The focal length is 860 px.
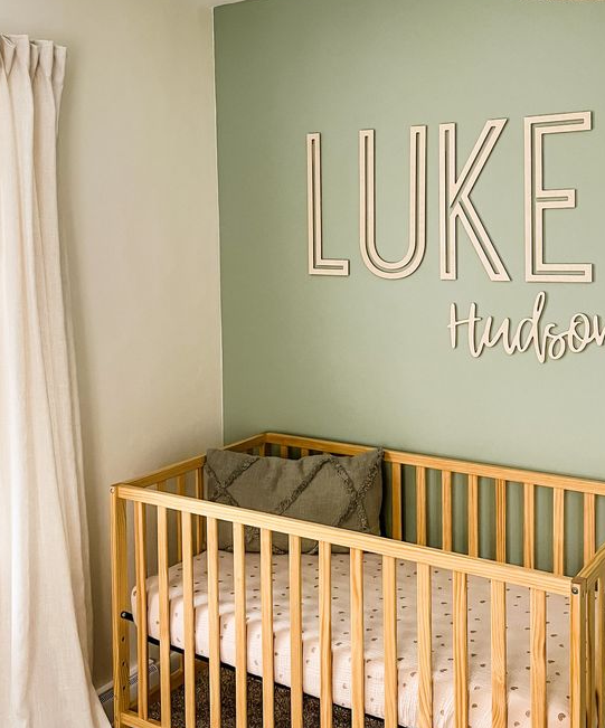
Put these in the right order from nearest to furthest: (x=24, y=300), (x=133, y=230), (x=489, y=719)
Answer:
(x=489, y=719)
(x=24, y=300)
(x=133, y=230)

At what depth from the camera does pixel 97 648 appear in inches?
116

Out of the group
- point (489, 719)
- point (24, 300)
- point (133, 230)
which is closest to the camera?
point (489, 719)

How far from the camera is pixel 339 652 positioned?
91.0 inches

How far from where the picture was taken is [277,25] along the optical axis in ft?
10.0

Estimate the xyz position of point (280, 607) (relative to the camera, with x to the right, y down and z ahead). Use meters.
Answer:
(-0.07, 0.71, 2.55)

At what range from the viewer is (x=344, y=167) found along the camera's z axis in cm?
299

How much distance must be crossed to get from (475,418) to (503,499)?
271mm

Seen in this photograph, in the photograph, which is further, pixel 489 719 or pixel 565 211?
pixel 565 211

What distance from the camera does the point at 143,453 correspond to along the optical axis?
10.1ft

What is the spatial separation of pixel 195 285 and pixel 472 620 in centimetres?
157

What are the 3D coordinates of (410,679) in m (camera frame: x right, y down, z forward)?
(0.27, 0.79, 2.18)

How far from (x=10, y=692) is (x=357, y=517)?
1143 mm

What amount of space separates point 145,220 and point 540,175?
4.38ft

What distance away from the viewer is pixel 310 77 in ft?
9.92

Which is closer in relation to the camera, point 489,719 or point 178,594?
point 489,719

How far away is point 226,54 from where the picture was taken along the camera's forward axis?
10.5 ft

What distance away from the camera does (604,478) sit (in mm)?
2600

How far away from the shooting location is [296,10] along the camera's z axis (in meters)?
3.01

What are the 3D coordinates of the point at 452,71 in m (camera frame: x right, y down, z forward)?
(0.48, -0.93, 2.72)

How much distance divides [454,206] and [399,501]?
1006 mm

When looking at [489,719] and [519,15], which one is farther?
[519,15]

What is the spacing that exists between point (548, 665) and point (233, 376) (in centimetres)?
166
